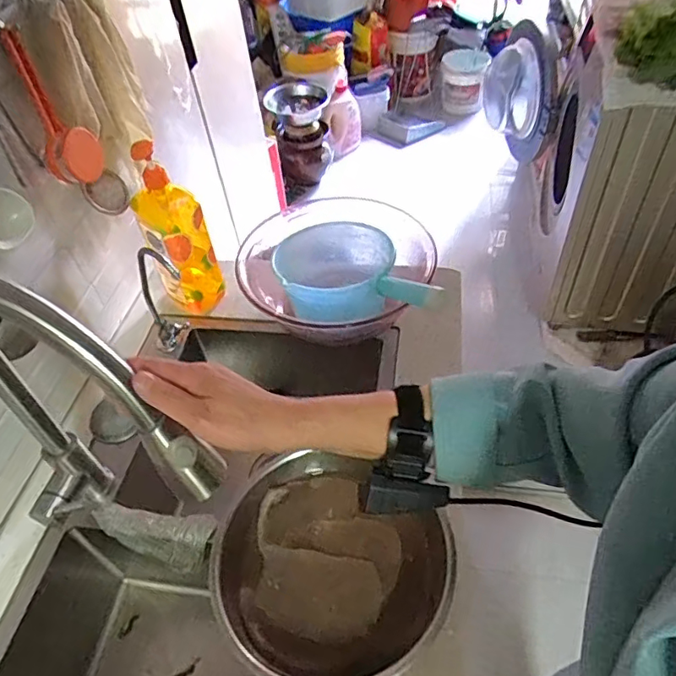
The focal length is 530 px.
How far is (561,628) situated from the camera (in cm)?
121.4

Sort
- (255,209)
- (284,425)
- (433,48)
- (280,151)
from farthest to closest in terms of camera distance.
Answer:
(255,209) > (280,151) > (433,48) > (284,425)

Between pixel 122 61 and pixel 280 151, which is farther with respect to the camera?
pixel 280 151

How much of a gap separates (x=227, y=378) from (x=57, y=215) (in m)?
0.487

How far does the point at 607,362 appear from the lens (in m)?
1.422

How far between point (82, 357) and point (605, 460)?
0.381 m

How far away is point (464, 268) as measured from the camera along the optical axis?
66.92 inches

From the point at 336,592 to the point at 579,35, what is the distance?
3.354 feet

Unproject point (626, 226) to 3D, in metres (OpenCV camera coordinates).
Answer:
(0.945, -0.364, 1.752)

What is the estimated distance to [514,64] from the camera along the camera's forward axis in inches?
47.69

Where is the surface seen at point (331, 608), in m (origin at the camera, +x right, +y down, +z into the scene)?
(-0.007, 0.287, 0.568)

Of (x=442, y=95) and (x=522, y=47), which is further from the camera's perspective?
(x=442, y=95)

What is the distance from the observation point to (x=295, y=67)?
1.722m

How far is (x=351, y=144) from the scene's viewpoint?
5.736 ft

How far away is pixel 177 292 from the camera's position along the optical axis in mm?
888

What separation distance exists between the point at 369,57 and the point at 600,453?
1.498 meters

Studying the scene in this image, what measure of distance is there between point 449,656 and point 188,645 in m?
0.394

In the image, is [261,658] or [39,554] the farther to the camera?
[39,554]

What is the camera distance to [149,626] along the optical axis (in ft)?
2.527

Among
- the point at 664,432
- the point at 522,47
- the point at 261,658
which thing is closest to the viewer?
the point at 664,432

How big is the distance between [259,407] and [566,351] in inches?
48.42

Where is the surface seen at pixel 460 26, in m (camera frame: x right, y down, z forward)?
(0.306, -0.776, 1.333)

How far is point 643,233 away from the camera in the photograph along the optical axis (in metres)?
1.768
